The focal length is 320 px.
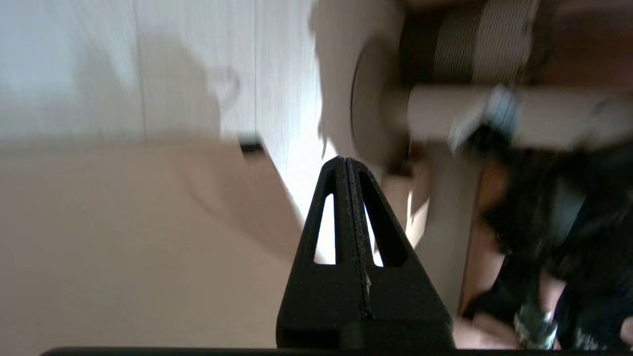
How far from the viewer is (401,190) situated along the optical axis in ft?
3.218

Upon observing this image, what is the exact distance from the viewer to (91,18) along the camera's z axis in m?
0.269
